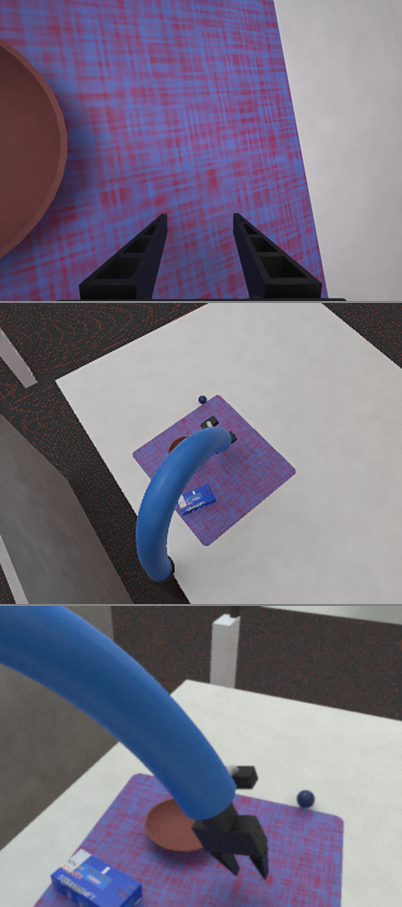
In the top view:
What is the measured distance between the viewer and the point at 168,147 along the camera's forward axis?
0.150 m

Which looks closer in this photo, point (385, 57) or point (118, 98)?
point (118, 98)

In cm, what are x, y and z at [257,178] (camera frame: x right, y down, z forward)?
(5.3, 2.6, 17.9)

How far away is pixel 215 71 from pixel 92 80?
0.326 feet

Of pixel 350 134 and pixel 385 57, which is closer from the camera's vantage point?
pixel 350 134

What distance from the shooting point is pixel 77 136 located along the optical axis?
0.421 ft

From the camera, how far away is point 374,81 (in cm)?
26.2

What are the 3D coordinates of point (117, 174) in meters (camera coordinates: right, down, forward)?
(-0.060, 0.017, 0.136)

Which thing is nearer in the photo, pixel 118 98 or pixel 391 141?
pixel 118 98

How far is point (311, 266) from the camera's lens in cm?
19.5

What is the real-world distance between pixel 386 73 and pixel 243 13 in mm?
242

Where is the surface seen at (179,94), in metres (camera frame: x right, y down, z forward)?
(-0.018, -0.046, 0.157)

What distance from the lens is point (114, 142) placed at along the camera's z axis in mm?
136

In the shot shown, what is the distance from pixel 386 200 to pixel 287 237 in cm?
17.0

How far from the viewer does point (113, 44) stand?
0.141 m

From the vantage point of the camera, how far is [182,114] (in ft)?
0.514

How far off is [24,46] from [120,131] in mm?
78

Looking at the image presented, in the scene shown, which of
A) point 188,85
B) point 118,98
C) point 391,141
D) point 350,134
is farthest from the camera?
point 391,141

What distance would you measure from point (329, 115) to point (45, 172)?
27.0 cm

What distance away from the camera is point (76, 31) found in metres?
0.132

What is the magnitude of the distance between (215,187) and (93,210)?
0.092 meters

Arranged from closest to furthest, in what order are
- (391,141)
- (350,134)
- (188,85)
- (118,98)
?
(118,98) → (188,85) → (350,134) → (391,141)

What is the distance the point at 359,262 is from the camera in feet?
0.731
